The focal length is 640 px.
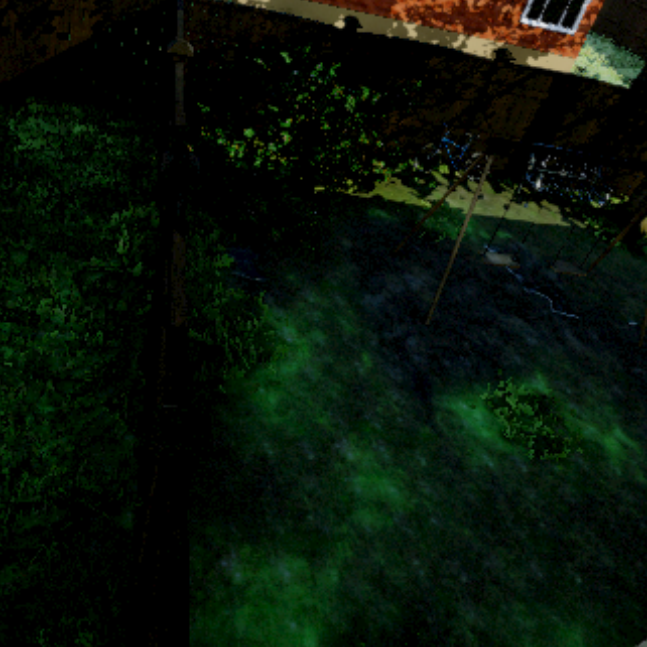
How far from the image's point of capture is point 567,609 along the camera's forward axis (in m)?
6.30

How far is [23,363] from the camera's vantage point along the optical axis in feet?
22.0

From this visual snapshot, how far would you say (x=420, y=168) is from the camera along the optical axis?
13.0m

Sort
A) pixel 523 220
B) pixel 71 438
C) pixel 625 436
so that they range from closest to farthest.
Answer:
1. pixel 71 438
2. pixel 625 436
3. pixel 523 220

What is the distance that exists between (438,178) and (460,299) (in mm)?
3998

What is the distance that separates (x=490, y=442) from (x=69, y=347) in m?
4.91

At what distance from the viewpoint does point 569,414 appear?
8471 mm

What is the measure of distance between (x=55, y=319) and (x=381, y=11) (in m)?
16.0

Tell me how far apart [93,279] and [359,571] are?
4718 mm

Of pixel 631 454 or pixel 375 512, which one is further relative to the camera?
pixel 631 454

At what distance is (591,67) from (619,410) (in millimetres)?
19558

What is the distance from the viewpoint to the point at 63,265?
8.02 meters

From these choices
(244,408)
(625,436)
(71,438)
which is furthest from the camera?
(625,436)

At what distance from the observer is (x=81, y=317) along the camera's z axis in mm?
7411

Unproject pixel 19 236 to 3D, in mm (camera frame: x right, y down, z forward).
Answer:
(-4010, -1155, 8248)

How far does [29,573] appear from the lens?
5.17m

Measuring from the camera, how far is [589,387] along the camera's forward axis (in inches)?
354

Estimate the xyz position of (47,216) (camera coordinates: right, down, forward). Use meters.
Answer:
(-3.80, -1.48, 8.61)

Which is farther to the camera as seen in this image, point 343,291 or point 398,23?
point 398,23

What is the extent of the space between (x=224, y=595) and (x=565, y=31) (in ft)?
69.1

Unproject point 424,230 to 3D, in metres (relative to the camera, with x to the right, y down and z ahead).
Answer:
(1.70, -1.61, 11.01)

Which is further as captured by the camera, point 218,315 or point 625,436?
point 625,436

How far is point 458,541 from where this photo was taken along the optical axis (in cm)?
647
